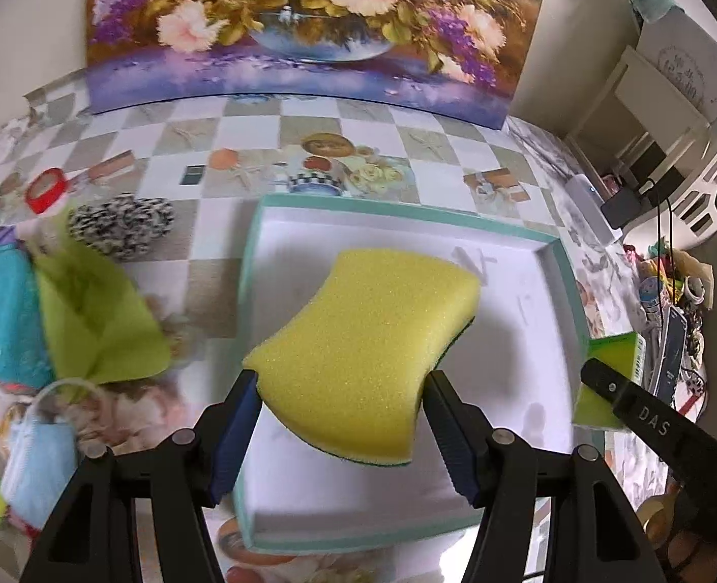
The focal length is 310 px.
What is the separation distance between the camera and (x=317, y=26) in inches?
10.25

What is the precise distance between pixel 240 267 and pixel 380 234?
113mm

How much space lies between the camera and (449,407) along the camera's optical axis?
0.088 meters

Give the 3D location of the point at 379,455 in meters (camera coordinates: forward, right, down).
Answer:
(0.095, 0.008, 0.055)

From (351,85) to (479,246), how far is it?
0.818ft

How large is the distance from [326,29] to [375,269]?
31.9 centimetres

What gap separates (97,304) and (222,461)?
0.570 feet

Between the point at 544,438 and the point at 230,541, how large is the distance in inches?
9.95

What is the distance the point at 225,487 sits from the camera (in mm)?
66

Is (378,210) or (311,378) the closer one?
(311,378)

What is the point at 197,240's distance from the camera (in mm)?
218

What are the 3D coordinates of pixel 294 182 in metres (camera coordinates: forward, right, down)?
(0.261, -0.056, -0.096)

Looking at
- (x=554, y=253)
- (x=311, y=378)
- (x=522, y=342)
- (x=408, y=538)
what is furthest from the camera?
(x=554, y=253)

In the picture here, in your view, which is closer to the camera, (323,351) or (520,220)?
(323,351)

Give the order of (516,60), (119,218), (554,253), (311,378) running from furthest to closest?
(516,60)
(554,253)
(119,218)
(311,378)

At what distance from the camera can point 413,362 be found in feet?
0.359

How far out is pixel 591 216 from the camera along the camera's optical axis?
35.9 centimetres

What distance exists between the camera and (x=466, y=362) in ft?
0.732

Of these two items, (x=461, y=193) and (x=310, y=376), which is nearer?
(x=310, y=376)

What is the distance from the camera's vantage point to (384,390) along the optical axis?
10.3 cm

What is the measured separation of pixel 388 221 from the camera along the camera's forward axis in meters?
0.249

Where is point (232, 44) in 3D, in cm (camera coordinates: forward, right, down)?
(25.4, -14.0, -28.7)

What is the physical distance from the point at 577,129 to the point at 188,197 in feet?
2.332
